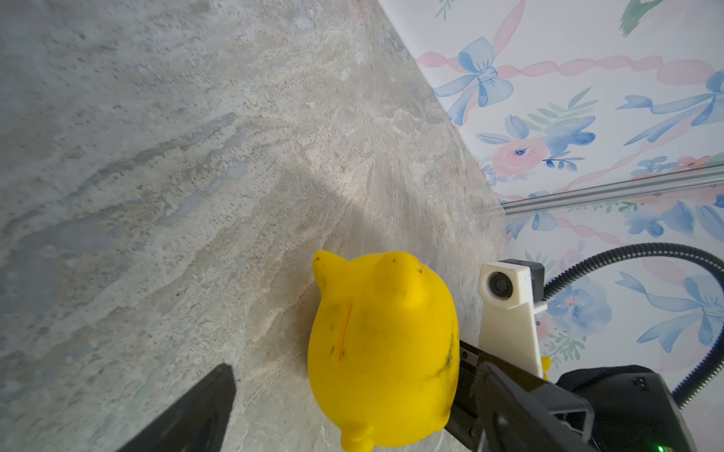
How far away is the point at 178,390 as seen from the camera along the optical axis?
0.427 ft

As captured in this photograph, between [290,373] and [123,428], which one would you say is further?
[290,373]

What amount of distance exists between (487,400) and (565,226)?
33.38 inches

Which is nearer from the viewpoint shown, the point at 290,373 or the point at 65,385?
the point at 65,385

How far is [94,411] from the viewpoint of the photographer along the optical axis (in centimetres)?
10.8

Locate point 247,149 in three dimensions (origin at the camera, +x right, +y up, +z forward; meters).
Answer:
(-0.074, 0.052, 0.173)

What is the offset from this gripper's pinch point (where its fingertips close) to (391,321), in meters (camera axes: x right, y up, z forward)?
(0.018, 0.007, 0.034)

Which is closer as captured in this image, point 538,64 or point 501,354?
point 501,354

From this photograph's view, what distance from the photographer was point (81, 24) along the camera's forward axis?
4.65 inches

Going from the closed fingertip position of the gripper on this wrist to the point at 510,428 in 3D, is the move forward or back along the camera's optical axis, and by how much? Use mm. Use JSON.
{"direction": "back", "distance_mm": 20}

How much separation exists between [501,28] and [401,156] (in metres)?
0.258

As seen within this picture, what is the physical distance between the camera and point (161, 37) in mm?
142

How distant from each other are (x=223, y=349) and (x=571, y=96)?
2.100 feet

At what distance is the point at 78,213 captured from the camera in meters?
0.111

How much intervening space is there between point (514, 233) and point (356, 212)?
750 mm

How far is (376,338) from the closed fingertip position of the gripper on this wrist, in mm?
37

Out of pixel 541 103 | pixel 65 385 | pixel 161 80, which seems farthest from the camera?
pixel 541 103

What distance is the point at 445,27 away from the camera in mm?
388

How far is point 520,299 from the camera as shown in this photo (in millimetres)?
191

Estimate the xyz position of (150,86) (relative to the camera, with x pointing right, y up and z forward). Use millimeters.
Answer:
(-111, 73, 136)

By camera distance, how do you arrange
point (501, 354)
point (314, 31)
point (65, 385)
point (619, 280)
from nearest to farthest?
1. point (65, 385)
2. point (501, 354)
3. point (314, 31)
4. point (619, 280)

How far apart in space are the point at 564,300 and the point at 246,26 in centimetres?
86.8

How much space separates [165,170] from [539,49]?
529mm

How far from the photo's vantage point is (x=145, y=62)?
13.5cm

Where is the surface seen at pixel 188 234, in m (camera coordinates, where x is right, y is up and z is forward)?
(-0.094, -0.002, 0.141)

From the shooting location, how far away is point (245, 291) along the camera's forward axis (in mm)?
161

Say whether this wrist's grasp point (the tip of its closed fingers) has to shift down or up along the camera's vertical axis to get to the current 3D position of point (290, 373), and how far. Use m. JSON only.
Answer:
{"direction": "down", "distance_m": 0.044}
